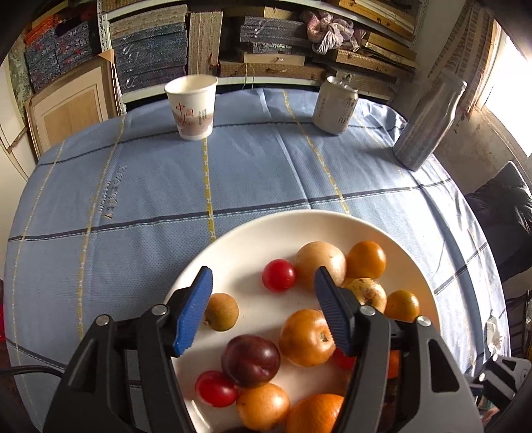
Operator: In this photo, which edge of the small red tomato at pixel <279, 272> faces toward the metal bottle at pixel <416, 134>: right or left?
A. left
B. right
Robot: B
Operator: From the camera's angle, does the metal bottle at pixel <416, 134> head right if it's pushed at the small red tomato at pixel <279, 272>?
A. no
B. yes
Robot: A
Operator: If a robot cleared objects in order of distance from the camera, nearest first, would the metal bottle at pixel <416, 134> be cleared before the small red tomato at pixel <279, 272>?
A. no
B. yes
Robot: A
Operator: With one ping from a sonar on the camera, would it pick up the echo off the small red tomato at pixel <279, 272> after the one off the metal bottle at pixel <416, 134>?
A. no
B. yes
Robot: A
